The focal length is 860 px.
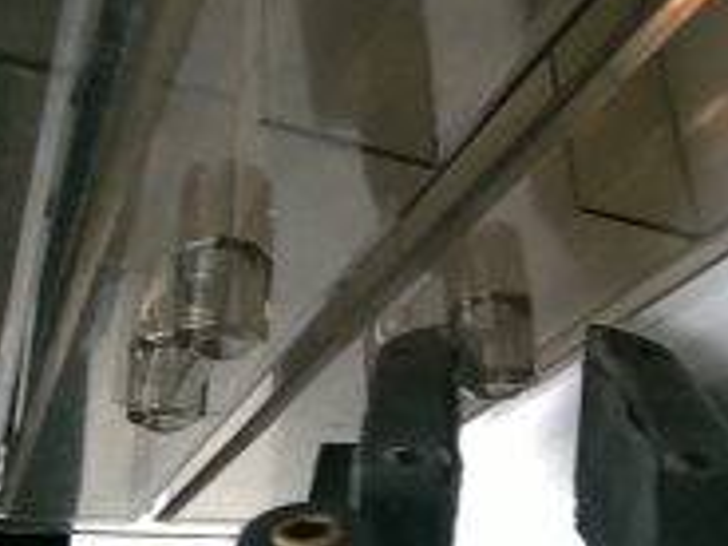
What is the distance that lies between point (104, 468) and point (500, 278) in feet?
0.32

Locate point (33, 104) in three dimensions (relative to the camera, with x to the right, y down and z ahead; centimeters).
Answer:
(-2.6, -1.3, 7.2)

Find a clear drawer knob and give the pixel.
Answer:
(492, 334)

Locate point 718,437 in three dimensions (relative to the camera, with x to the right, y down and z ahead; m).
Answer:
(0.029, 0.014, 0.069)

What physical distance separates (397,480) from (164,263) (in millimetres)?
36

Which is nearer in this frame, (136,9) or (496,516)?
(136,9)

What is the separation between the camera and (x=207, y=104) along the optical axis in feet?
0.24

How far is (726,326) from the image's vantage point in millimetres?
91

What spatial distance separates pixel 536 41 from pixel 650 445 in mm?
34

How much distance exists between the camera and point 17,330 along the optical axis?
10.8cm

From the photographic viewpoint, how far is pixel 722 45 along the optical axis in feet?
0.22

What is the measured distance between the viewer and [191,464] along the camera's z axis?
0.15 meters

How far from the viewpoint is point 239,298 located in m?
0.09

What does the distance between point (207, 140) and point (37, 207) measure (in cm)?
1.9

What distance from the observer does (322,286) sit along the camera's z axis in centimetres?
8.8

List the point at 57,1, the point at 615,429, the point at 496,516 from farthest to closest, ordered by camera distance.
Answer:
the point at 496,516, the point at 615,429, the point at 57,1

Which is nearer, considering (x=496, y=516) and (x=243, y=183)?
(x=243, y=183)

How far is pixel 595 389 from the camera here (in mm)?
86
